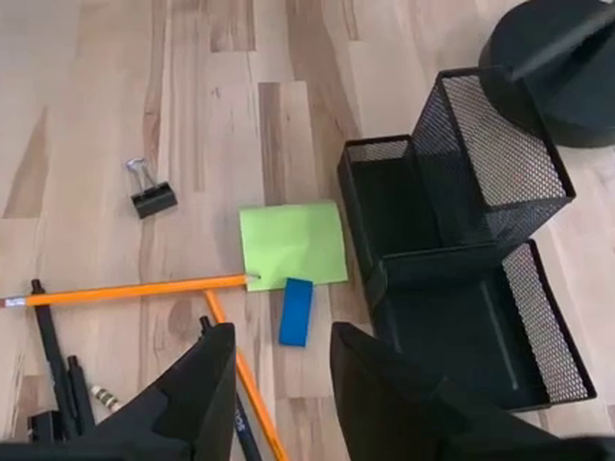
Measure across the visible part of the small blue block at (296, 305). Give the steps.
True size ≈ 4.7 cm
Endpoints: (292, 344), (300, 280)
Size in pixels = sqrt((300 - 292)^2 + (344 - 280)^2) = 64 px
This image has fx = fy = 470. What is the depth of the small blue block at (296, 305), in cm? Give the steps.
Depth = focal length * true size / size in pixels = 470 * 4.7 / 64 = 34.5 cm
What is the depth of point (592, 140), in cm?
38.4
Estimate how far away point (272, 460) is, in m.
0.302
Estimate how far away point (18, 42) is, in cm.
45.5
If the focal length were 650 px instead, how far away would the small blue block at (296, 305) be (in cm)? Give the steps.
Depth = focal length * true size / size in pixels = 650 * 4.7 / 64 = 47.7 cm
